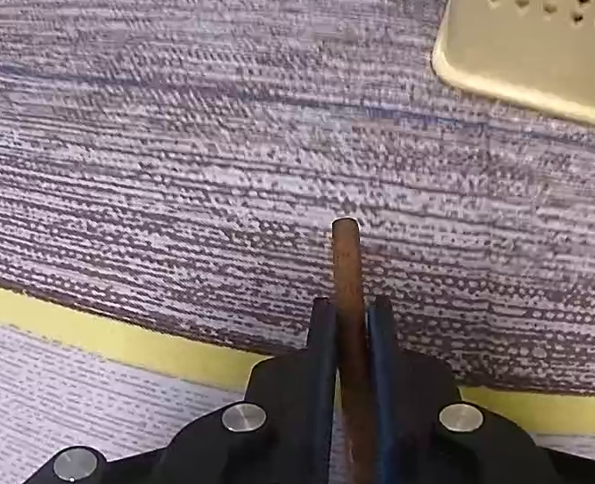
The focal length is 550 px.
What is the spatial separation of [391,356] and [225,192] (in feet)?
0.268

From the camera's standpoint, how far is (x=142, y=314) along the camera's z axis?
142 mm

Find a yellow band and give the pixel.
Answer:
(41, 316)

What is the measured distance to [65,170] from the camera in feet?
0.551

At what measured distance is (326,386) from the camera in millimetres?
92

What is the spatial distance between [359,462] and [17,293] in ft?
0.347

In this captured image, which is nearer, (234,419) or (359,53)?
(234,419)

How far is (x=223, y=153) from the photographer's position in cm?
16.7

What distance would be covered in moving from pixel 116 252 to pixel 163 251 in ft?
0.047

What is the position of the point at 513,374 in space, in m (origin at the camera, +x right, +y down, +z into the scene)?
(0.053, 0.035, 0.128)

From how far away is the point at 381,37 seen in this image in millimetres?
193

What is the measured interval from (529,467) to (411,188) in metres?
0.103

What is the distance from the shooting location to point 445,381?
9.2 cm

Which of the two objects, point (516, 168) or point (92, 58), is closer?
point (516, 168)

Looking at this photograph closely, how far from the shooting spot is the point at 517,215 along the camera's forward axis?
151mm

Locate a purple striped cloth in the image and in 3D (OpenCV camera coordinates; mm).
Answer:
(175,39), at (-48, -76, 196)

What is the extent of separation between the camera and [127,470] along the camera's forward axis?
75 millimetres

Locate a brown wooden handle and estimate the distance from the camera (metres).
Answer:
[351,274], 0.128 metres

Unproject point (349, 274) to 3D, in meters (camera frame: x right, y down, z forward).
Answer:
(0.012, 0.008, 0.128)

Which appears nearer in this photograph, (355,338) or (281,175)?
(355,338)
